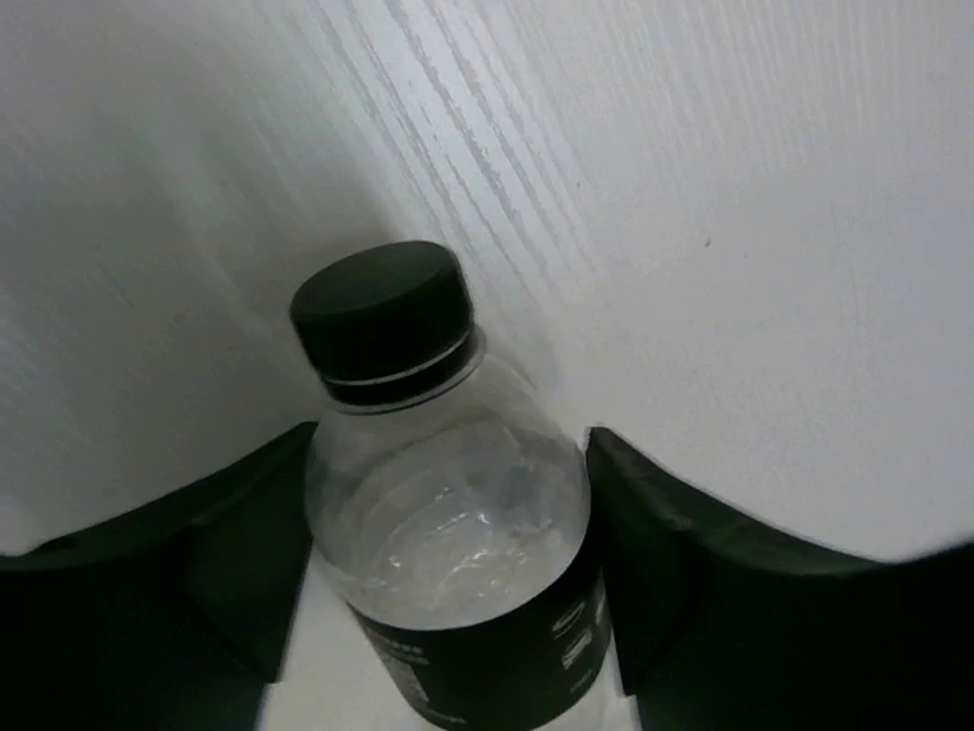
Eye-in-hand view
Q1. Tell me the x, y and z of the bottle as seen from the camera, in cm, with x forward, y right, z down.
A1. (10.3, -0.4, 2.3)

